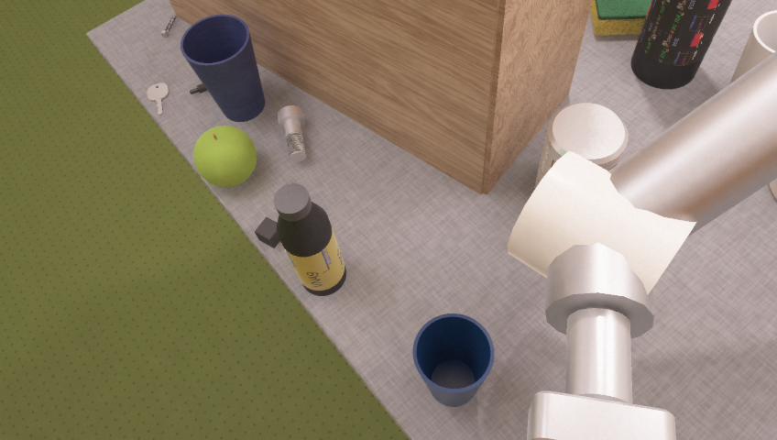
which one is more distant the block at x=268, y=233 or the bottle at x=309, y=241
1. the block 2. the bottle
1. the block
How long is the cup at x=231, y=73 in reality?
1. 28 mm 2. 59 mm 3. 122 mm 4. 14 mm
3. 122 mm
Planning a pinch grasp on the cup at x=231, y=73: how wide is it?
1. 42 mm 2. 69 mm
2. 69 mm
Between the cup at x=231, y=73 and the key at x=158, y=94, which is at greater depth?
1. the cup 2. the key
2. the key
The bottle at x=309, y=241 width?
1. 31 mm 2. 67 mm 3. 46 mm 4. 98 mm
3. 46 mm
